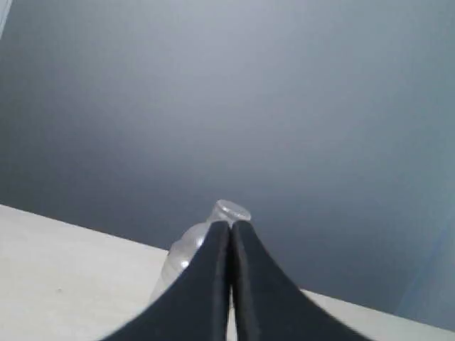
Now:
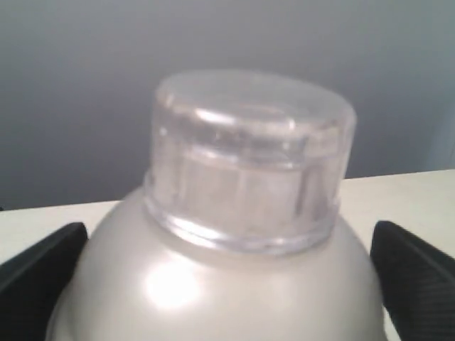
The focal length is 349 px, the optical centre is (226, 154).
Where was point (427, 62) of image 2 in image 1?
[400, 226]
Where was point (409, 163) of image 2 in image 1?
[378, 306]
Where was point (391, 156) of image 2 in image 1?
[362, 295]
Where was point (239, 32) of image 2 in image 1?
[260, 166]
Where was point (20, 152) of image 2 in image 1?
[92, 202]
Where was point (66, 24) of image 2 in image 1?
[153, 134]
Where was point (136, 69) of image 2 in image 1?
[185, 171]
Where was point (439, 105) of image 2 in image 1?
[408, 263]
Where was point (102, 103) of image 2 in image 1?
[156, 186]
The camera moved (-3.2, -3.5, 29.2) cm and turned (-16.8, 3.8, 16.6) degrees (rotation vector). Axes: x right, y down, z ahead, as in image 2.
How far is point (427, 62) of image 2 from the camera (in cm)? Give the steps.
Match in image 1: (400, 226)
Lens distortion: small
With the camera's turn undone = (400, 226) rotated by (16.8, -3.8, -16.6) degrees = (371, 75)
Parallax in x = 371 - 427 = -56 px
Pixels from centre = 371 - 226 = 145 px
Depth = (focal length * move right - pixels from centre * move ahead) / parallax = (349 * (-3.2) - 145 * 29.2) / (-56) = (-1116.8 - 4234) / (-56) = -5350.8 / (-56) = 95.5 cm
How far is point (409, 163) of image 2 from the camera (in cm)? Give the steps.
Match in image 1: (378, 306)
Lens distortion: small
With the camera's turn undone = (378, 306) rotated by (16.8, -3.8, -16.6) degrees = (363, 153)
Parallax in x = 363 - 409 = -46 px
Pixels from centre = 363 - 226 = 137 px
Depth = (focal length * move right - pixels from centre * move ahead) / parallax = (349 * (-3.2) - 137 * 29.2) / (-46) = (-1116.8 - 4000.4) / (-46) = -5117.2 / (-46) = 111.2 cm
